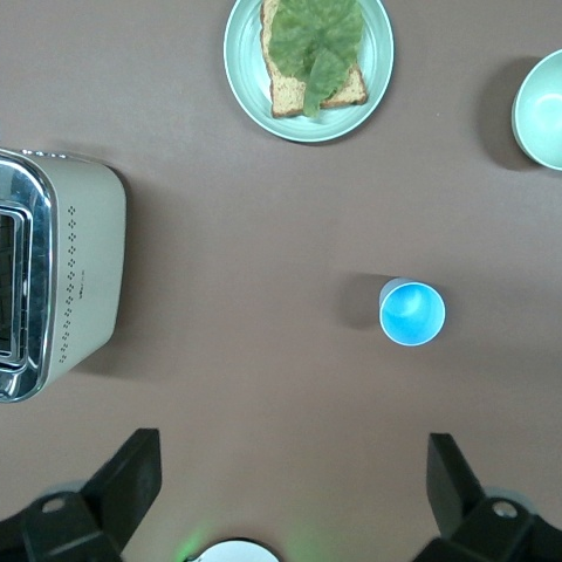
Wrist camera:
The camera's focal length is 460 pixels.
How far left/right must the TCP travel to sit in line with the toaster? Left: 25.8cm.
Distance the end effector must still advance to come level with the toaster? 26.3cm.
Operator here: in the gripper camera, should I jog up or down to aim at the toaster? Up.
